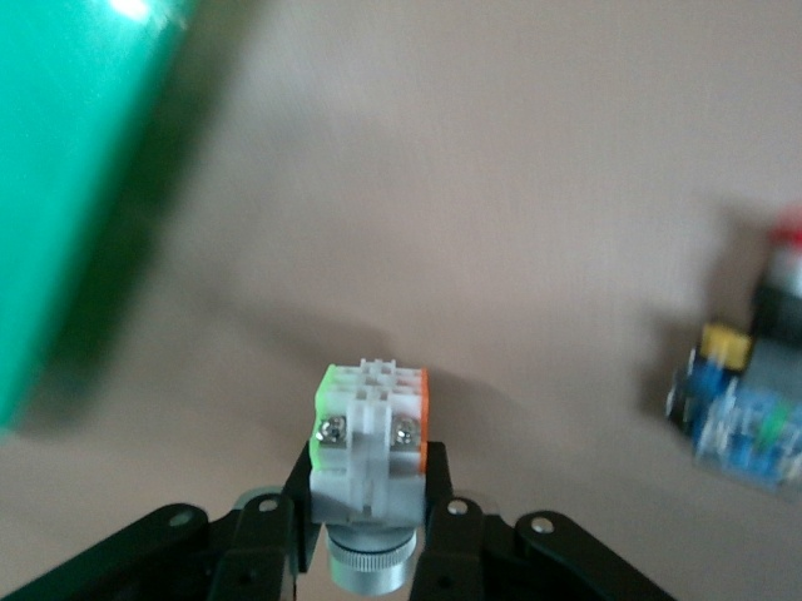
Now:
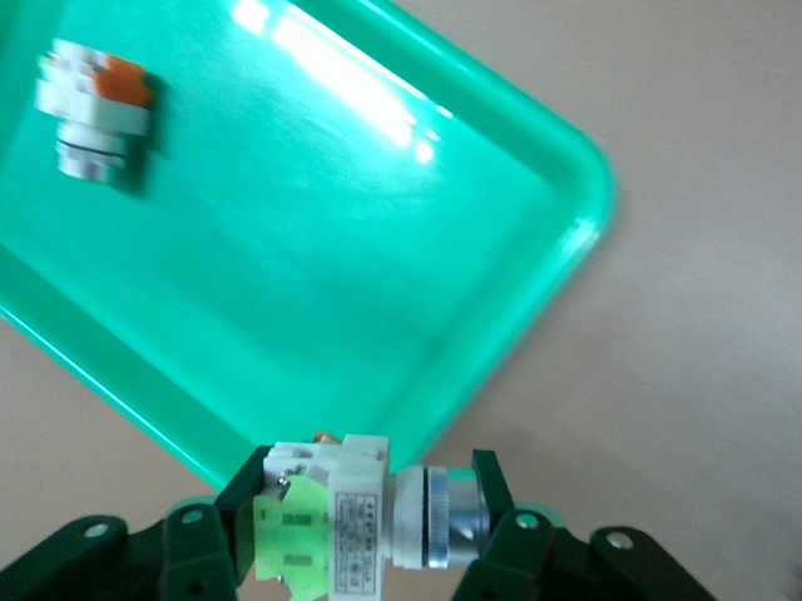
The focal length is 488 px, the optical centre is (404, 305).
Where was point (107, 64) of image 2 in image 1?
out of view
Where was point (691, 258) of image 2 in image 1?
out of view
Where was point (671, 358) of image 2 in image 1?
[408, 82]
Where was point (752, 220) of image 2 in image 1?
out of view
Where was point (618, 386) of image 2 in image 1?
[349, 137]
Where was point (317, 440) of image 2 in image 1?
moved
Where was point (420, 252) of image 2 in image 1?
out of view
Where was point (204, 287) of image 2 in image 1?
out of view
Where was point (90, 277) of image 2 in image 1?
out of view
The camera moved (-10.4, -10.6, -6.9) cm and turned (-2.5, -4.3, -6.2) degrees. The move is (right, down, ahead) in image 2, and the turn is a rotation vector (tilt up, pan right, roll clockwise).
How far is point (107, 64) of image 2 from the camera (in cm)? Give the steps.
Same point in image 1: out of view, so can't triangulate
Estimated depth ~ 22.7 cm
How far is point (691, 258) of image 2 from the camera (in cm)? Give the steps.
Same point in image 1: out of view, so can't triangulate
Estimated depth ~ 21.7 cm
